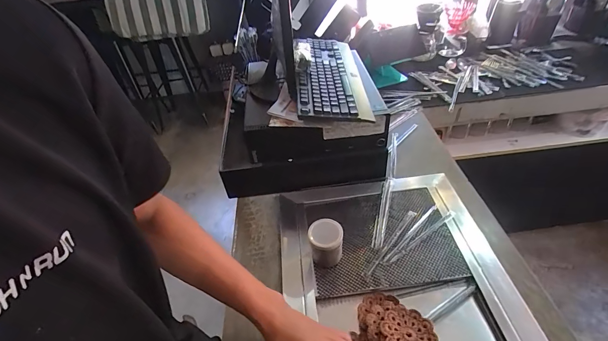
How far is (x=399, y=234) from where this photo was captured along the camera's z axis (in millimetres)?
694

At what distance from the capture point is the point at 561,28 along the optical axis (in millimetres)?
1432

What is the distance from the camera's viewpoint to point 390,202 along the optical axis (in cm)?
76.7

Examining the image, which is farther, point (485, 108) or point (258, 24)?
point (258, 24)

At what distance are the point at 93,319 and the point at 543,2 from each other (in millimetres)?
1761

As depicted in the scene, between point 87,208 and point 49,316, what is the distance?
0.061m

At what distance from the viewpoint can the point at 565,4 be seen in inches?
52.27

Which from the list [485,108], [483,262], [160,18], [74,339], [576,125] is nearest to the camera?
[74,339]

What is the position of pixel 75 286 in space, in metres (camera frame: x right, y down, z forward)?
(-0.132, 0.067, 0.182)

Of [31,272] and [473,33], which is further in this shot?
[473,33]

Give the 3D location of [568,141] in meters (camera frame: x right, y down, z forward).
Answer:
(1.103, -0.123, 1.313)

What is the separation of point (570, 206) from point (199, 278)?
6.301ft

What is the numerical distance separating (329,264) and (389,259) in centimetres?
12.5

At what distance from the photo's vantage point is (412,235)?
69.0 cm

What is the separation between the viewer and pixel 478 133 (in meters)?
1.314

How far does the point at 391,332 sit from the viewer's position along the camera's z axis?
539 mm

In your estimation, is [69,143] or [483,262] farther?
[483,262]

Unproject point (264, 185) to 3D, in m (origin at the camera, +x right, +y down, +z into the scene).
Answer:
(-0.103, 0.039, 0.826)

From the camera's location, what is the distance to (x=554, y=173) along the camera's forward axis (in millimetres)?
1544

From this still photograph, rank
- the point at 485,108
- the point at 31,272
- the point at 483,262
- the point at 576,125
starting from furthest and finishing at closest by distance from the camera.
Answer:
1. the point at 576,125
2. the point at 485,108
3. the point at 483,262
4. the point at 31,272

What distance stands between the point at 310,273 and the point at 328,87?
43.5 cm

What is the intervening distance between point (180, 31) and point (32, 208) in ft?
8.910

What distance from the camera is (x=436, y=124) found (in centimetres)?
116.1
